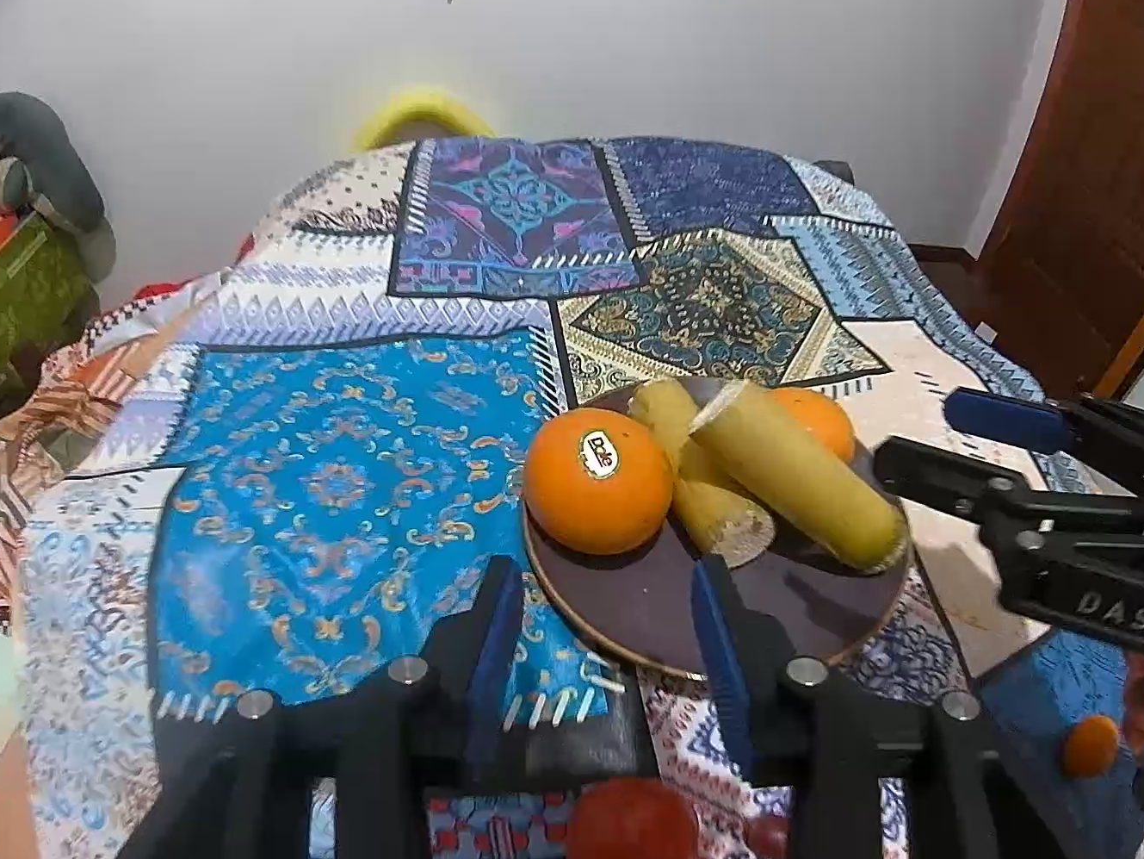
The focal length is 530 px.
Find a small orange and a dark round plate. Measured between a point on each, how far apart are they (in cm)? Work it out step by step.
Small orange: at (596, 476), depth ≈ 20.4 cm
Dark round plate: at (630, 605), depth ≈ 21.8 cm
Offset in the image plane ≈ 5.8 cm
Depth offset = 21.8 - 20.4 = 1.4 cm
Straight-line distance = √(offset in the image plane² + depth offset²) = √(5.8² + 1.4²) = 6.0 cm
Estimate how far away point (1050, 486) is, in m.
0.298
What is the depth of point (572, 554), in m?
0.231
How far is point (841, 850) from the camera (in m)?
0.042
